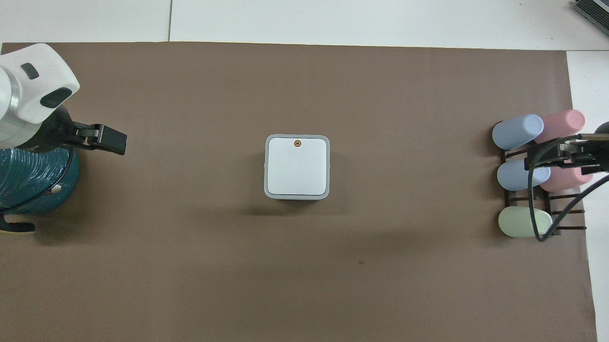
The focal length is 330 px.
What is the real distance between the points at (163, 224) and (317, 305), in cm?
45.0
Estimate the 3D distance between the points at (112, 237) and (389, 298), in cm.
73.7
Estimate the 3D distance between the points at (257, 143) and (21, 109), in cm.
56.9
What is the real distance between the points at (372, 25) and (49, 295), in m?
1.123
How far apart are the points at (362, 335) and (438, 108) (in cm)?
63.6
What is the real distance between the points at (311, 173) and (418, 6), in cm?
62.2
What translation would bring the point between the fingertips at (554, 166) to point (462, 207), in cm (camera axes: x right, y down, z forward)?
1.3, 10.7, 34.1
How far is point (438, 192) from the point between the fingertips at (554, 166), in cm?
35.8
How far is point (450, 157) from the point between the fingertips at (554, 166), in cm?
35.9
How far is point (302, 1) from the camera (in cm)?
96.4
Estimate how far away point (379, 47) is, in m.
0.934
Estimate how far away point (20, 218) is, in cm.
84.3
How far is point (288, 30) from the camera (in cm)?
93.7
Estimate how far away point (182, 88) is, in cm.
90.6
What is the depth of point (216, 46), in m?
0.927
